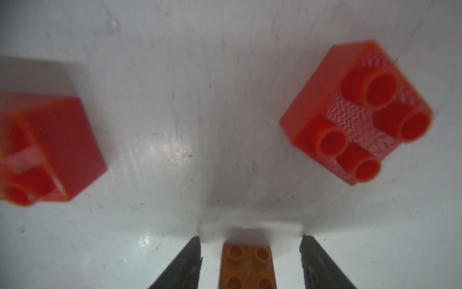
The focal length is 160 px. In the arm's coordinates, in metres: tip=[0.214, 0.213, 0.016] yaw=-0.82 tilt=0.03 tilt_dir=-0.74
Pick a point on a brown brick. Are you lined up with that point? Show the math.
Brown brick: pixel (247, 265)
Going straight down, the gripper lands at: (246, 234)
Gap right in the picture: about 0.000 m
Gap up in the picture: about -0.008 m
Picture right, in the arm's axes = (cos(yaw), sin(yaw)) = (cos(-0.82), sin(-0.82)) = (0.682, -0.731)
Picture up, in the arm's axes = (-sin(yaw), cos(yaw)) = (0.731, 0.682)
Move = gap right * picture right + gap up * picture up = 0.000 * (0.682, -0.731) + (-0.008) * (0.731, 0.682) = (-0.006, -0.005) m
New position = tip + move = (0.214, 0.213) + (-0.006, -0.005) = (0.208, 0.208) m
Length of the move = sqrt((-0.006)^2 + (-0.005)^2) = 0.008 m
Lined up (within 0.02 m)? 0.008 < 0.02, so yes
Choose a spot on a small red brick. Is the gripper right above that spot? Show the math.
Small red brick: pixel (357, 112)
Going straight down, the gripper lands at: (246, 234)
Gap right in the picture: about 0.032 m
Gap up in the picture: about 0.074 m
Picture right, in the arm's axes = (cos(yaw), sin(yaw)) = (cos(-0.82), sin(-0.82)) = (0.682, -0.731)
Picture up, in the arm's axes = (-sin(yaw), cos(yaw)) = (0.731, 0.682)
Move = gap right * picture right + gap up * picture up = 0.032 * (0.682, -0.731) + 0.074 * (0.731, 0.682) = (0.076, 0.027) m
New position = tip + move = (0.214, 0.213) + (0.076, 0.027) = (0.290, 0.240) m
Length of the move = sqrt(0.076^2 + 0.027^2) = 0.081 m
Lined up (within 0.02 m)? 0.081 >= 0.02, so no
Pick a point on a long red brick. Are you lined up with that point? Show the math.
Long red brick: pixel (50, 150)
Going straight down, the gripper lands at: (246, 234)
Gap right in the picture: about -0.067 m
Gap up in the picture: about 0.064 m
Picture right, in the arm's axes = (cos(yaw), sin(yaw)) = (cos(-0.82), sin(-0.82)) = (0.682, -0.731)
Picture up, in the arm's axes = (-sin(yaw), cos(yaw)) = (0.731, 0.682)
Move = gap right * picture right + gap up * picture up = -0.067 * (0.682, -0.731) + 0.064 * (0.731, 0.682) = (0.001, 0.093) m
New position = tip + move = (0.214, 0.213) + (0.001, 0.093) = (0.215, 0.306) m
Length of the move = sqrt(0.001^2 + 0.093^2) = 0.093 m
Lined up (within 0.02 m)? 0.093 >= 0.02, so no
